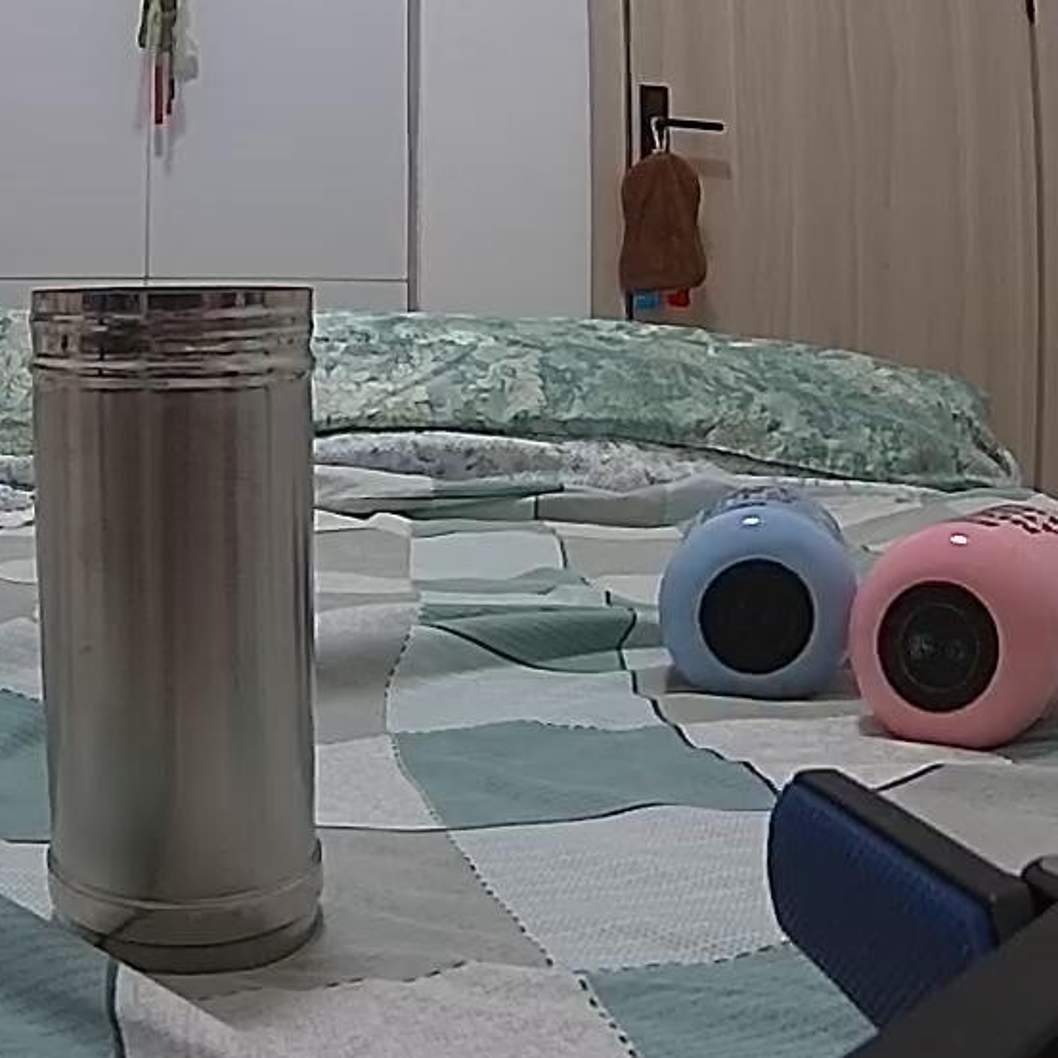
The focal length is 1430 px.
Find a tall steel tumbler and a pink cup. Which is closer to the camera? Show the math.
Tall steel tumbler: at (169, 393), depth: about 28.2 cm
Pink cup: at (988, 618), depth: about 44.0 cm
Comparison: 28.2 < 44.0
Answer: tall steel tumbler
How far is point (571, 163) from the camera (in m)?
2.356
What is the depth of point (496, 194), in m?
2.354
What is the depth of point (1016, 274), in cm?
239.0
